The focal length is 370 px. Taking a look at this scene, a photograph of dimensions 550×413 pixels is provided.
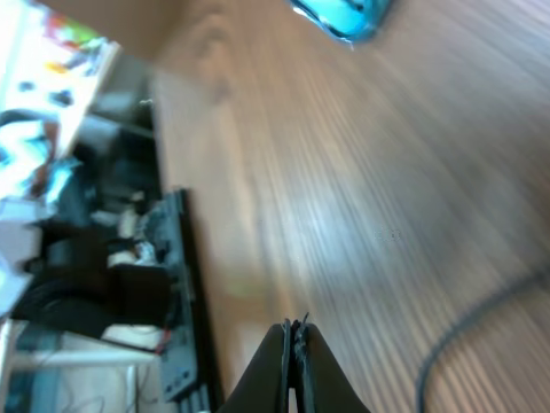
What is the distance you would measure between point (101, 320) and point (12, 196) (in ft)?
9.621

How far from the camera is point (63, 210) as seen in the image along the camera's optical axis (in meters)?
2.312

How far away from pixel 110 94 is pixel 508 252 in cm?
238.8

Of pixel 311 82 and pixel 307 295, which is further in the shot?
pixel 311 82

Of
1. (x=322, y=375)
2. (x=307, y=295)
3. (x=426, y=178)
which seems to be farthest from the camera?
(x=307, y=295)

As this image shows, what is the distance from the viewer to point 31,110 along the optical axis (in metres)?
2.287

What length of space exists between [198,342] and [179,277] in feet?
0.249

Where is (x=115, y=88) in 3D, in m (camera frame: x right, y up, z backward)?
(-0.921, 0.679, -2.189)

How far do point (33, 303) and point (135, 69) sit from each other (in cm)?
211.9

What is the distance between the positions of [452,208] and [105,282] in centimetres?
29.8

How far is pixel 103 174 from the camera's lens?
2.359m

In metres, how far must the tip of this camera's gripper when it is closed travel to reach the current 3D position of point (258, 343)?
0.240

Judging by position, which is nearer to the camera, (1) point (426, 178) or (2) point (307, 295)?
(1) point (426, 178)

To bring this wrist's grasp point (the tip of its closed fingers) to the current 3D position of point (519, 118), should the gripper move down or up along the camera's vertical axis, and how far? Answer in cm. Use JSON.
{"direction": "up", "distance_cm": 8.2}

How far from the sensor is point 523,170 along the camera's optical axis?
0.186 metres

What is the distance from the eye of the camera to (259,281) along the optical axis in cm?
33.8

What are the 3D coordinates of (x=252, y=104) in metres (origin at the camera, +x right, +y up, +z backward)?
(-0.024, 0.114, -0.418)

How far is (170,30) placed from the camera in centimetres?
71.9

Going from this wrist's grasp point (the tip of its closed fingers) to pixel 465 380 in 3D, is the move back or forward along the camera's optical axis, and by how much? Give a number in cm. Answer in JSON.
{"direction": "forward", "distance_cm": 9.1}

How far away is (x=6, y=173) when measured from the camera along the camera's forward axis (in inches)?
95.61

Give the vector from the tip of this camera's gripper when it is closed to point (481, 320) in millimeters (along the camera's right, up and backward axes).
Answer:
(102, -25, -91)

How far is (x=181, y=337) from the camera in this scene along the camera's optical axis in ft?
1.207

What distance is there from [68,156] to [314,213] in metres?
2.353

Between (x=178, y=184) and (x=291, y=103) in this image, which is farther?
(x=178, y=184)

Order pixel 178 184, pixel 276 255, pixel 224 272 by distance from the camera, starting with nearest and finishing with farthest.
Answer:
pixel 276 255 → pixel 224 272 → pixel 178 184

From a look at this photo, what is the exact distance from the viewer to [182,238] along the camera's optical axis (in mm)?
434

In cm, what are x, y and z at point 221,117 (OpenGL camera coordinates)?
(-6.6, 11.1, -47.0)
